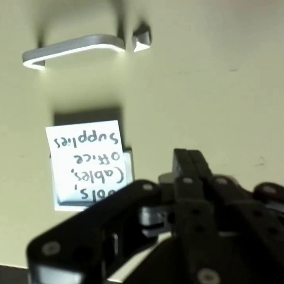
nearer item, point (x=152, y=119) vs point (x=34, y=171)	point (x=152, y=119)
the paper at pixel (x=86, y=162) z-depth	37.1 centimetres
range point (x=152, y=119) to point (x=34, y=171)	19.8 centimetres
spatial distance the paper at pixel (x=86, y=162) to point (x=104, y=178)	3.3 centimetres
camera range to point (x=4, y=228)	45.2 centimetres
